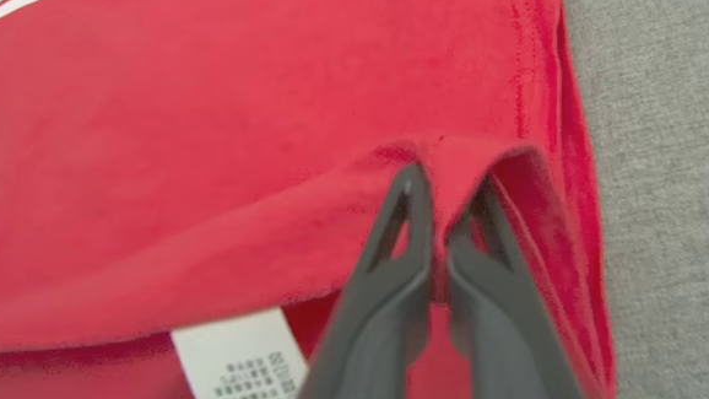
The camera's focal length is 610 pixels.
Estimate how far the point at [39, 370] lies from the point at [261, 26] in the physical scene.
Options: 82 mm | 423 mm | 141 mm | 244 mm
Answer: 141 mm
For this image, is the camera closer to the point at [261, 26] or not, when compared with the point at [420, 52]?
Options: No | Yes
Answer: No
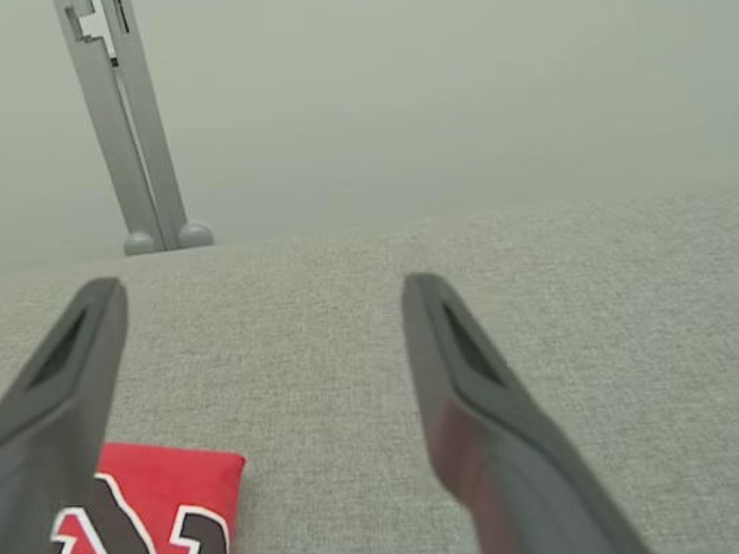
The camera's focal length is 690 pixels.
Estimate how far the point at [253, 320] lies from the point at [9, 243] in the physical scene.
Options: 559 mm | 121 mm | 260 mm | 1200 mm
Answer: 559 mm
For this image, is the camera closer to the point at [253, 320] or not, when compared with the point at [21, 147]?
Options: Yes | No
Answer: Yes
